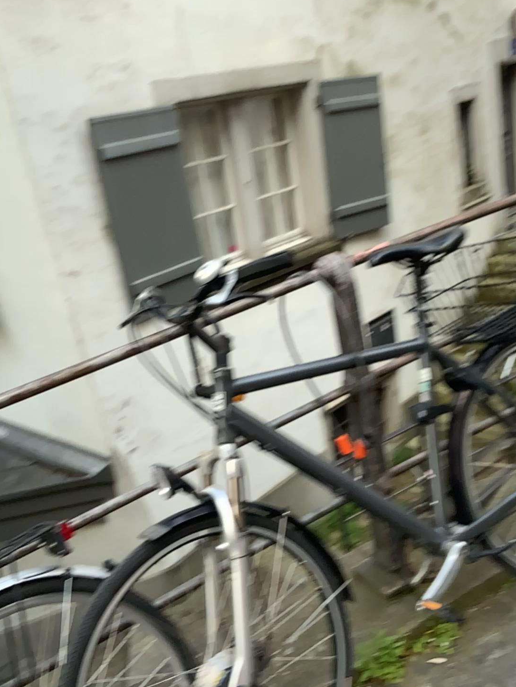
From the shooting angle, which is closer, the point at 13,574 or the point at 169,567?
the point at 13,574

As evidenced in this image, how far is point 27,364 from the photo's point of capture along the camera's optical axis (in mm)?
4772

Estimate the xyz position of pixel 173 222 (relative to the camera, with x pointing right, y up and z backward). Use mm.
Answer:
(-526, 759, -4803)

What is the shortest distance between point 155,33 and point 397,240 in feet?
10.8

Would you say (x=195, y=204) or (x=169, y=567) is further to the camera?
(x=195, y=204)

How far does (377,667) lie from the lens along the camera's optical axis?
1905mm

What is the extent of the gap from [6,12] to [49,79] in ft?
1.23

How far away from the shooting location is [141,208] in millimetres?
4615

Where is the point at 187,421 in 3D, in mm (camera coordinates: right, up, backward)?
(-426, -476, -4664)

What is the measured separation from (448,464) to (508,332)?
0.40 meters

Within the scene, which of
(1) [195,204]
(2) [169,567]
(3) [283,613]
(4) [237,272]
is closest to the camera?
(4) [237,272]

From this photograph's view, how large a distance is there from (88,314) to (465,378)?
2.97 m

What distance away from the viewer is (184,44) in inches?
188

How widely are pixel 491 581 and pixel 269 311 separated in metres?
1.01

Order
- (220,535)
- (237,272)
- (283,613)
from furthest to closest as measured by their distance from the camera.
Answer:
(283,613)
(220,535)
(237,272)

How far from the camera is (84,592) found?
155cm

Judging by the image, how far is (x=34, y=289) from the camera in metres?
4.50

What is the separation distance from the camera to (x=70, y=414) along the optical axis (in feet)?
15.2

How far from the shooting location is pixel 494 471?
2.16m

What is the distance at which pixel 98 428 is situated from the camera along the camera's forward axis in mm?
4665

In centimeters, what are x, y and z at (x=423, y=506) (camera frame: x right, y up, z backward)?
(44, -44, -204)

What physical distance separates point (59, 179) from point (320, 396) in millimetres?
2905

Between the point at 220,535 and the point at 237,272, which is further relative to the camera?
the point at 220,535
